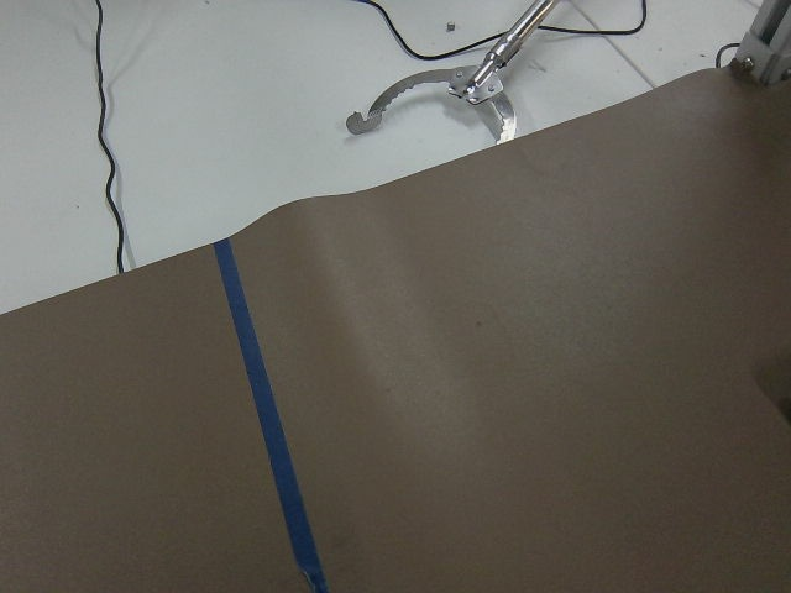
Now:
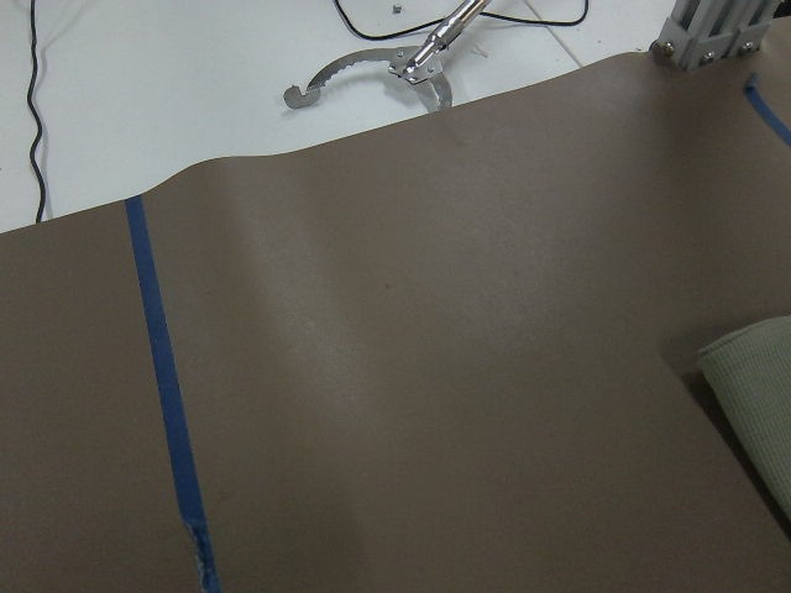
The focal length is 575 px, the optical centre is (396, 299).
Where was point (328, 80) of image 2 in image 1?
[388, 105]
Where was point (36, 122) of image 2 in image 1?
[108, 159]
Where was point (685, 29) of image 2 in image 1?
[766, 43]
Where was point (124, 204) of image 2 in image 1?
[213, 248]
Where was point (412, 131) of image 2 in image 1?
[489, 162]
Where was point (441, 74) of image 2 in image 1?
[502, 93]
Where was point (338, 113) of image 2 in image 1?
[399, 137]
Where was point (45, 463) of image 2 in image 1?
[162, 511]
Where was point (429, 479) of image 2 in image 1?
[539, 524]
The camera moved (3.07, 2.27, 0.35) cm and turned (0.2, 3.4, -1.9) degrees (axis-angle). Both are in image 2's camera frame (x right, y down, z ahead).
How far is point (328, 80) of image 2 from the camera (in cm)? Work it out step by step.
In image 1: (388, 105)
Lens distortion: small
Corrected for the turn = (388, 105) rotated by (-0.2, -3.4, 1.9) degrees = (360, 106)
Parallax in x = 360 - 328 = 32 px
Pixels from centre = 360 - 396 = -36 px
Depth = (focal length * move right - pixels from centre * move ahead) / parallax = (575 * 3.07 - (-36) * 0.35) / 32 = (1765.25 - (-12.6)) / 32 = 1777.85 / 32 = 55.6 cm
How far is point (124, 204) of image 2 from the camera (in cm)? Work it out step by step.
In image 1: (213, 248)
Lens distortion: small
Corrected for the turn = (213, 248) rotated by (-0.2, -3.4, 1.9) degrees = (177, 242)
Parallax in x = 177 - 124 = 53 px
Pixels from centre = 177 - 396 = -219 px
Depth = (focal length * move right - pixels from centre * move ahead) / parallax = (575 * 3.07 - (-219) * 0.35) / 53 = (1765.25 - (-76.65)) / 53 = 1841.9 / 53 = 34.8 cm
